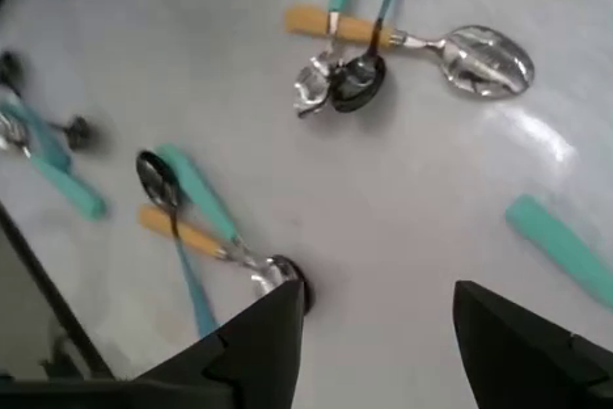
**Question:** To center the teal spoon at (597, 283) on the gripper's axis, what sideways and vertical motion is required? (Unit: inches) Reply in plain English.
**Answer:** Move the gripper 5.6 in to the right and 2.5 in down.

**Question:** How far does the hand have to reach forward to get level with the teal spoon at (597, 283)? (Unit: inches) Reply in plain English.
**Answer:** Roughly 4.9 in.

